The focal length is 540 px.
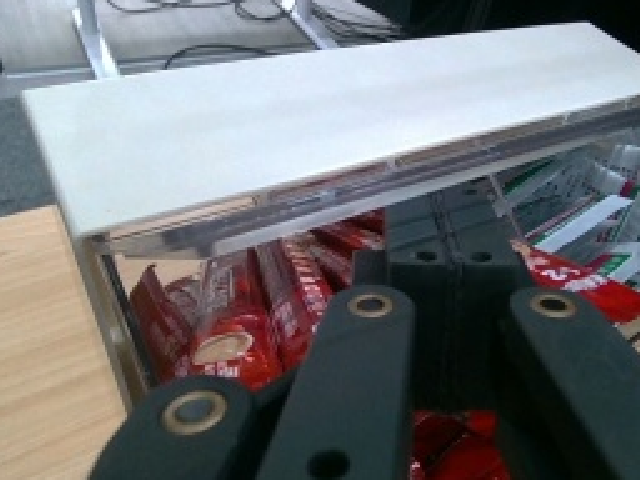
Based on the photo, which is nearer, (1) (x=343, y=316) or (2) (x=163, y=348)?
(1) (x=343, y=316)

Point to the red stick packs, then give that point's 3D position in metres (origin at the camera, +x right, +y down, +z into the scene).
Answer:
(243, 316), at (-0.022, 0.022, 0.163)

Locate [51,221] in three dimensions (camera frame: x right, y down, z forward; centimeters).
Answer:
(-21.2, -1.5, 46.3)

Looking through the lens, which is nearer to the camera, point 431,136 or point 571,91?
point 431,136

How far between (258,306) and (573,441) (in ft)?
0.414

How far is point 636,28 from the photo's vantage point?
1122 mm

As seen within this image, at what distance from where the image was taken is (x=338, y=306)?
0.080m

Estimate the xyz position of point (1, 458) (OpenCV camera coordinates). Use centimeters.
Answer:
(-18.0, 12.5, 33.7)

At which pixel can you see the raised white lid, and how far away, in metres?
[343, 106], 0.182 metres

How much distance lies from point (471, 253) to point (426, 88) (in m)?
0.121

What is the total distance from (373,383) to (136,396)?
0.340 feet

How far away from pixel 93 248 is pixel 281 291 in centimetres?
5.9

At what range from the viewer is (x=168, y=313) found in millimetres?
192

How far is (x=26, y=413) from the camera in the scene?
35.6 cm

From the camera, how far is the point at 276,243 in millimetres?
199

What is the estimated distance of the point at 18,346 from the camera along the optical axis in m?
0.385

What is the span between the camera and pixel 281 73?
7.48 inches

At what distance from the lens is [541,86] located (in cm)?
21.2

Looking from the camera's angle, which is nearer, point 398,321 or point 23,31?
point 398,321
